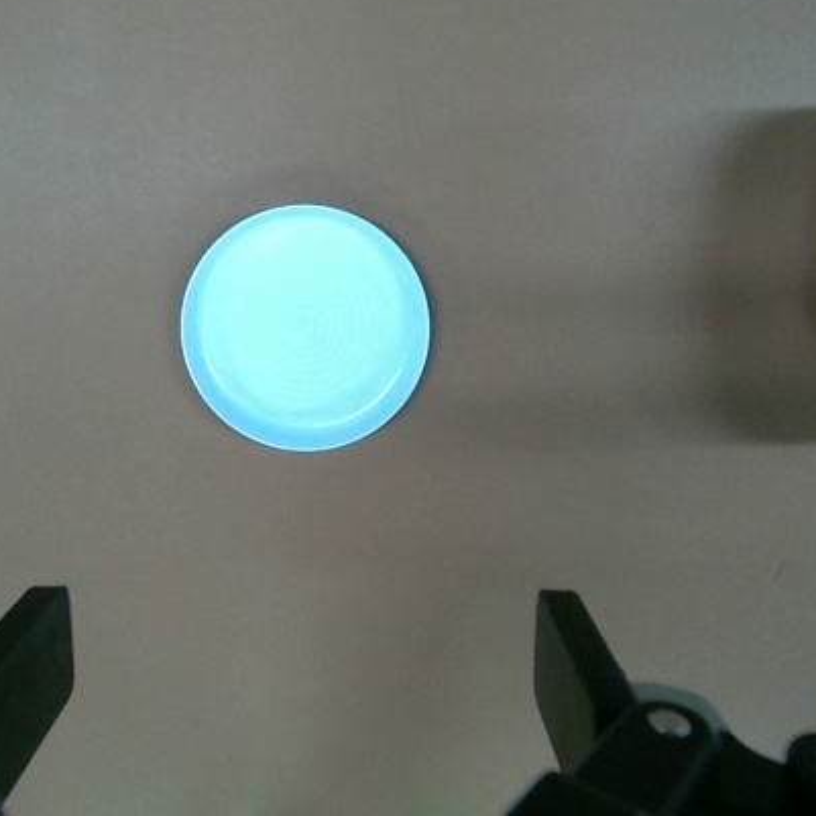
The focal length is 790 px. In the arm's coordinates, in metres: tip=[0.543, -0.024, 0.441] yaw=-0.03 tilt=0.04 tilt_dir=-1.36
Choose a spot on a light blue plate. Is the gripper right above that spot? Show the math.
Light blue plate: at (308, 322)
Spot straight below the gripper: (334, 347)
Offset right in the image ≈ -0.020 m
Offset up in the image ≈ 0.019 m
Image right, in the arm's axes = (cos(yaw), sin(yaw)) = (cos(-0.03), sin(-0.03)) = (1.000, -0.030)
Image up, in the arm's axes = (-sin(yaw), cos(yaw)) = (0.030, 1.000)
Move = offset right × image right + offset up × image up = -0.020 × (1.000, -0.030) + 0.019 × (0.030, 1.000) = (-0.019, 0.020) m
Target = tip + move = (0.543, -0.024) + (-0.019, 0.020) = (0.524, -0.004) m
Length of the move = √((-0.019)² + 0.020²) = 0.028 m
Lined up (within 0.02 m)? 0.028 ≥ 0.02, so no
